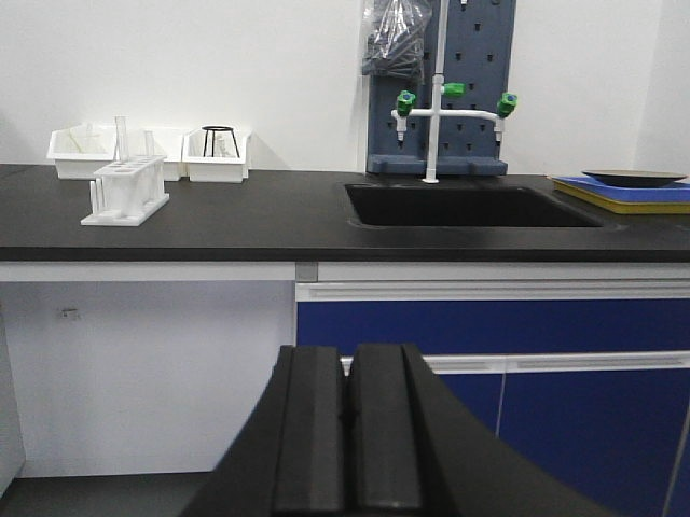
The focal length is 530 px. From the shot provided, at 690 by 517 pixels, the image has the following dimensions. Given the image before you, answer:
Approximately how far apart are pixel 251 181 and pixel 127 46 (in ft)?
1.671

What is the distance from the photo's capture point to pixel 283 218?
106.1 cm

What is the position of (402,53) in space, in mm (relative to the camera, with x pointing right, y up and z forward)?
(158, 510, 1451)

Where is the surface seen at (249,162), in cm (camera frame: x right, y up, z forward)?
(-27.1, 22.9, 153.3)

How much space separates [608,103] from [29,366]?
69.54 inches

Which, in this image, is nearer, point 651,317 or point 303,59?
point 651,317

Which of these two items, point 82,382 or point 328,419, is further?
point 82,382

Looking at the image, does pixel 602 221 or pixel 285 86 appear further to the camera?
pixel 285 86

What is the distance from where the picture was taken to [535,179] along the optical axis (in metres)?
1.600

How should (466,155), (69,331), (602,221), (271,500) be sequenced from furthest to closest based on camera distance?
(466,155), (69,331), (602,221), (271,500)

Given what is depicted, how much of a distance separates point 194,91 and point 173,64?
8.8 centimetres

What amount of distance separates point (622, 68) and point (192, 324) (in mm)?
1444

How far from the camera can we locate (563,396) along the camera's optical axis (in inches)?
40.43

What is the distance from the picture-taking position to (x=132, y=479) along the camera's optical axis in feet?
4.619

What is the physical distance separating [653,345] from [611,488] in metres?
0.322

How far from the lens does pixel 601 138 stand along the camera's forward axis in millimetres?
1684

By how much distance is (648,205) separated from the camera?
1.205 metres

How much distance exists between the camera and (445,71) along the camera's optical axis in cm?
153.8

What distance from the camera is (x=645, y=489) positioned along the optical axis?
1.109 m

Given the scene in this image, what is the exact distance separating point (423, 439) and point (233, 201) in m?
1.123

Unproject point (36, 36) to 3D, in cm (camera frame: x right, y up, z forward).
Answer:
(-81.9, 54.9, 143.5)

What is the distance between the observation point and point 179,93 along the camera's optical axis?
1.513 metres

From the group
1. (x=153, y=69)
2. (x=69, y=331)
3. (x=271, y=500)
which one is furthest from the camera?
(x=153, y=69)
